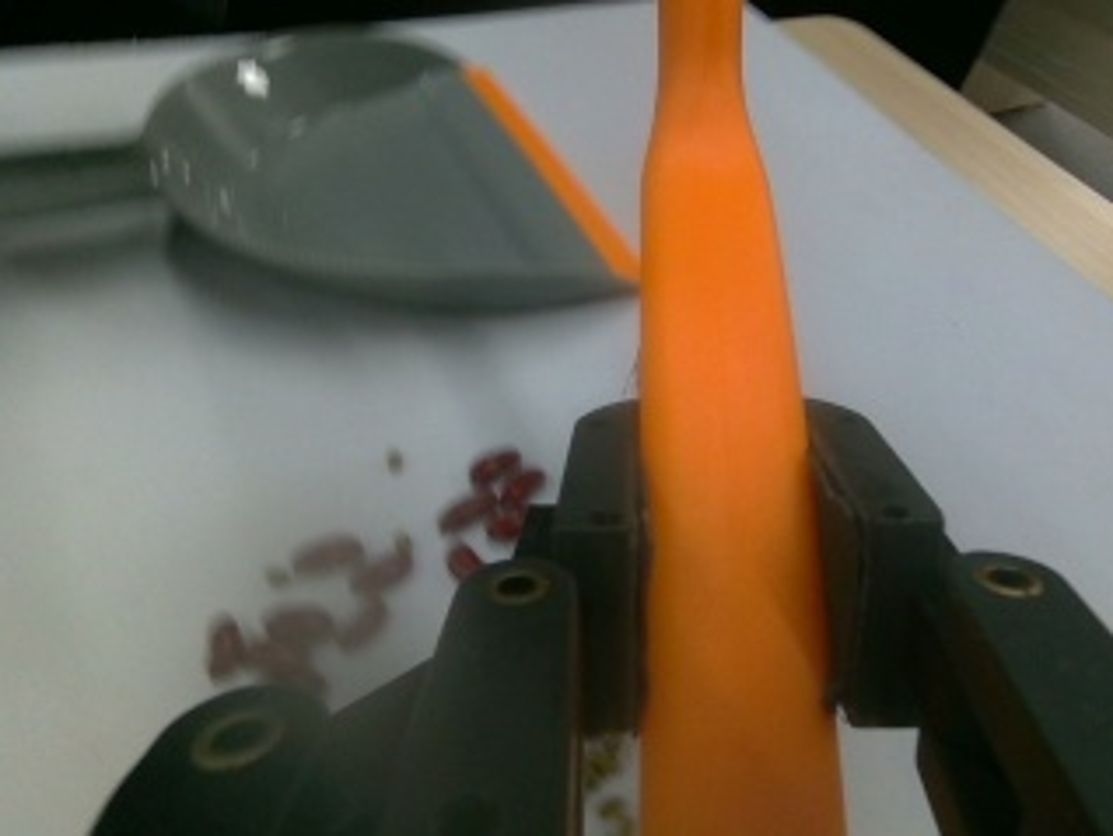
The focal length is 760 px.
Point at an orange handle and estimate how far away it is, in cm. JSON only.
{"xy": [736, 722], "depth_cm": 7.7}
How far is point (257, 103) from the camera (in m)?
0.31
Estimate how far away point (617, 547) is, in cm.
7.5
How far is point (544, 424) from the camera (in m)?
0.24
